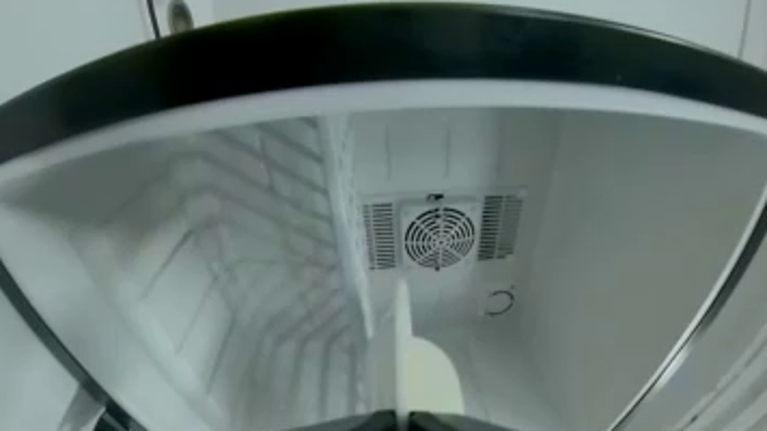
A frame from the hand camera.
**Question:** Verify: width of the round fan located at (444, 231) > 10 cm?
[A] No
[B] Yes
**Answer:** [A] No

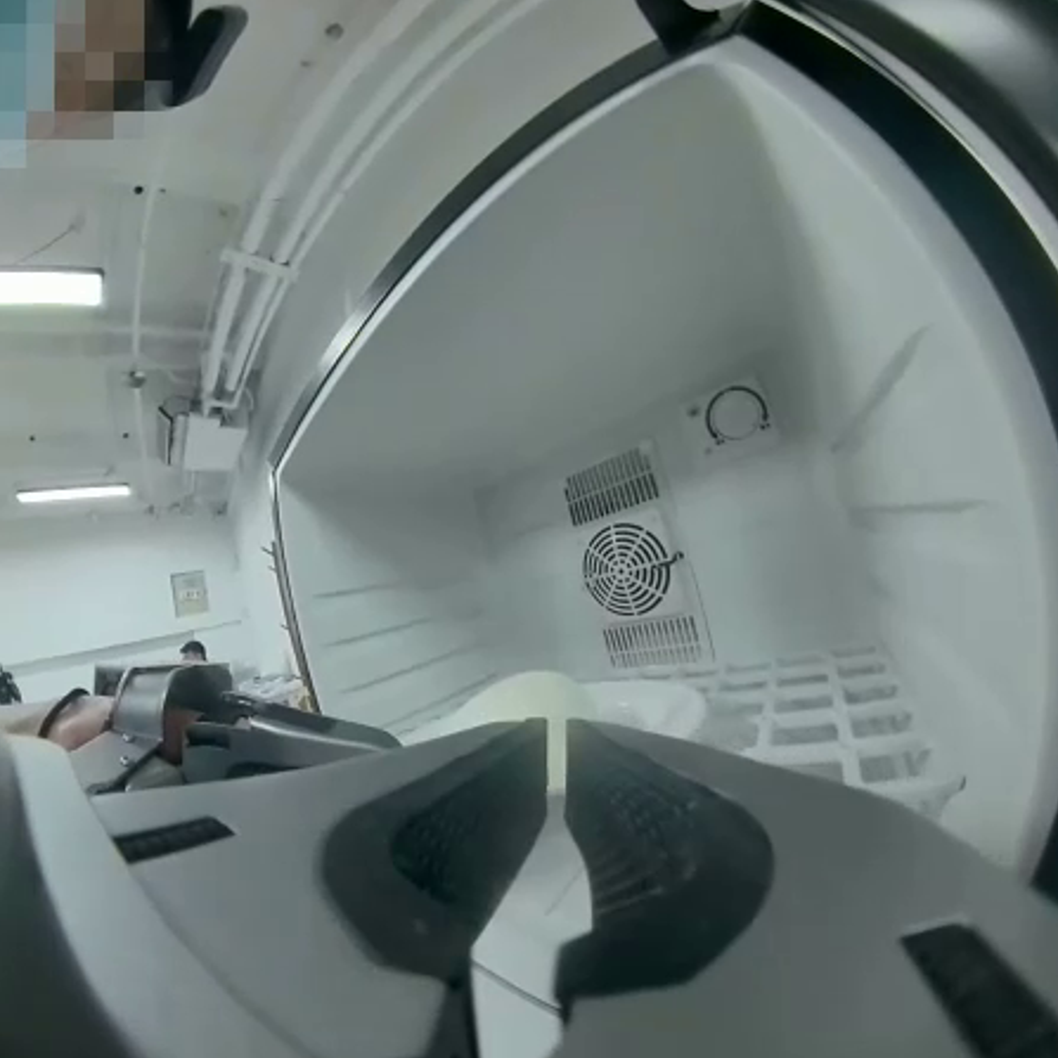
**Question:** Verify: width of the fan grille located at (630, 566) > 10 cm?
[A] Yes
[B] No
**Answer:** [B] No

